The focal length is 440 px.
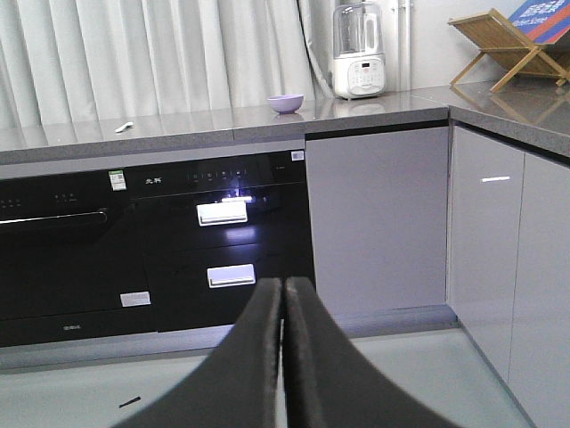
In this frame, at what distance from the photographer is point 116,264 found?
1557 millimetres

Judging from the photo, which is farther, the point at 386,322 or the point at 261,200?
the point at 386,322

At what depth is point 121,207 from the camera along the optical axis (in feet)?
4.893

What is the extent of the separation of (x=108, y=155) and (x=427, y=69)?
54.75 inches

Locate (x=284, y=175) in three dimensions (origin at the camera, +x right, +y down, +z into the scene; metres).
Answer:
(-0.004, -0.081, 1.477)

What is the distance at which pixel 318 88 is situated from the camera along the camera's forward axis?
203.1 centimetres

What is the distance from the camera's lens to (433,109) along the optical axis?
1402mm

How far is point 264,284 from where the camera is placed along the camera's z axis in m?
0.112

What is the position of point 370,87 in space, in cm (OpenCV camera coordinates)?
(34.4, -45.2, 180.7)

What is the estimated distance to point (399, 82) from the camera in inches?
78.44

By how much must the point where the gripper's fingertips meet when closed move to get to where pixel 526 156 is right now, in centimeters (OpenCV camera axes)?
(54.0, -12.7, 89.0)

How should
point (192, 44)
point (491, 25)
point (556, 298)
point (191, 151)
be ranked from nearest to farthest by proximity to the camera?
1. point (556, 298)
2. point (191, 151)
3. point (491, 25)
4. point (192, 44)

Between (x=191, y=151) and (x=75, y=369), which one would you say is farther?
(x=75, y=369)

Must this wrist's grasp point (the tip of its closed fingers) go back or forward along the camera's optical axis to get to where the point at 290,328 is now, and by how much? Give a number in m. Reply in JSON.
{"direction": "back", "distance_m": 0.023}

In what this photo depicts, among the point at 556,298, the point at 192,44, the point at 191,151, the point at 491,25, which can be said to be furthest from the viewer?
the point at 192,44

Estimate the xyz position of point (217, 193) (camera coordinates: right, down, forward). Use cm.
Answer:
(-22.7, -1.9, 149.0)

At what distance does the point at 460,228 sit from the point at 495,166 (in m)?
0.329

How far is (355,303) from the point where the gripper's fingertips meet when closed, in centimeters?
158.5

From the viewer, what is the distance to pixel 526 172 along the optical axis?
1.015m

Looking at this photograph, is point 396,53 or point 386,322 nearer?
point 386,322

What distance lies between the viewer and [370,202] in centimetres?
151.3

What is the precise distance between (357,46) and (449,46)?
0.422 m

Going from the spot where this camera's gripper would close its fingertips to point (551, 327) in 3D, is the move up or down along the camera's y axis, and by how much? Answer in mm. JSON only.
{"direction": "down", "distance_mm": 246}

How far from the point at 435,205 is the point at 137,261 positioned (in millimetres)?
1040

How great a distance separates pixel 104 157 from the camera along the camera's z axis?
1433 millimetres

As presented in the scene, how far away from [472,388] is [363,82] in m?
1.158

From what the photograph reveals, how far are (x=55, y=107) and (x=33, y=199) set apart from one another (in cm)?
71.1
